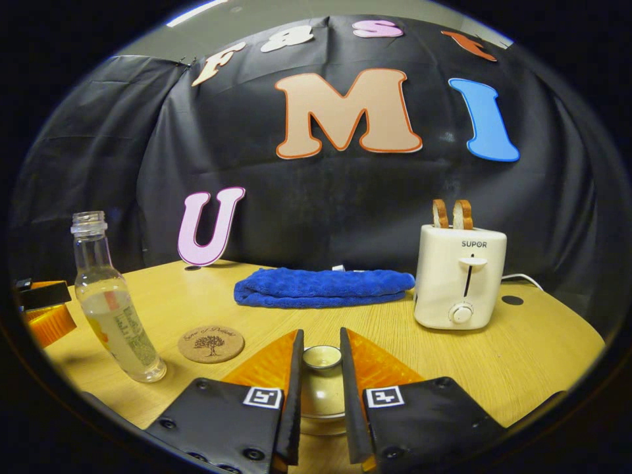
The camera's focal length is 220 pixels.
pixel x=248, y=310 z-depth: 35.6 centimetres
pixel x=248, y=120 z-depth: 60.0 centimetres
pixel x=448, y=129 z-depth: 40.4 centimetres
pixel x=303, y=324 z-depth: 30.9 centimetres
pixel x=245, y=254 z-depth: 70.9 centimetres
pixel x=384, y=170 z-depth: 49.7 centimetres
